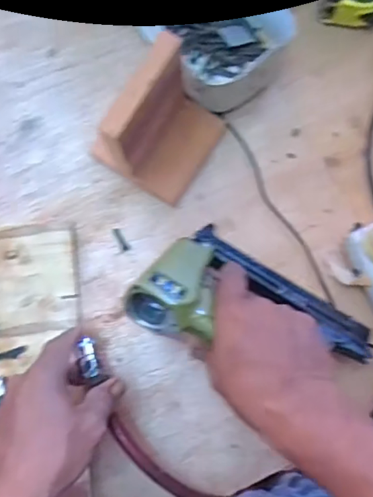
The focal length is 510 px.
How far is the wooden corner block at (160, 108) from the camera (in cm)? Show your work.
Edges: (179, 38), (98, 161)
Real span ≈ 13.6 cm
Span in pixels = √((179 − 98)² + (161 − 38)²) = 147 px
Distance = focal length × real span ÷ span in pixels = 510 × 13.6 ÷ 147 = 47.2 cm
